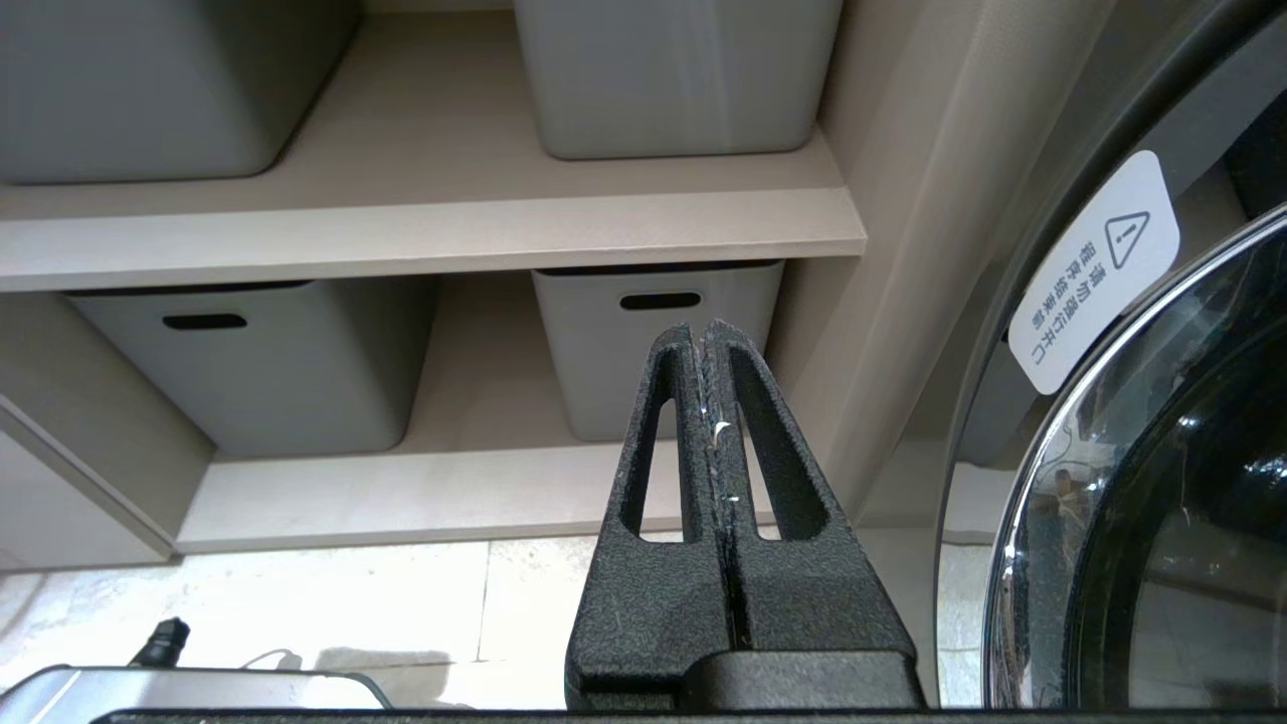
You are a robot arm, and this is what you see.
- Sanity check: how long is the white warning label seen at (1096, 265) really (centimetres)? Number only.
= 8.4
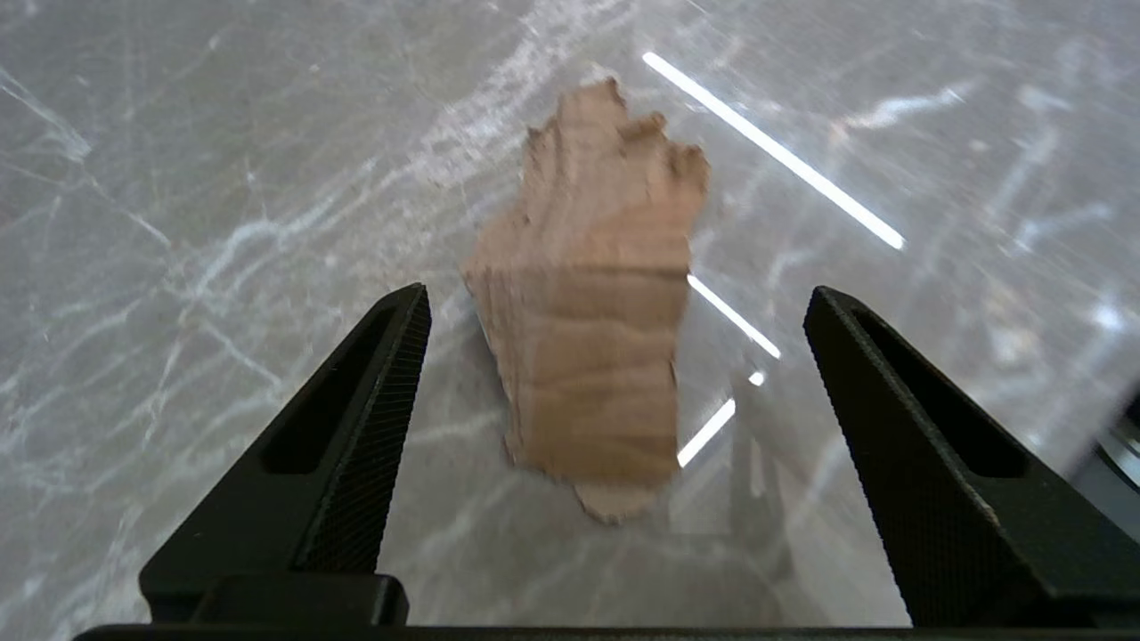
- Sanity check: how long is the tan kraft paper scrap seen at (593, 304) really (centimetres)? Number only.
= 11.4
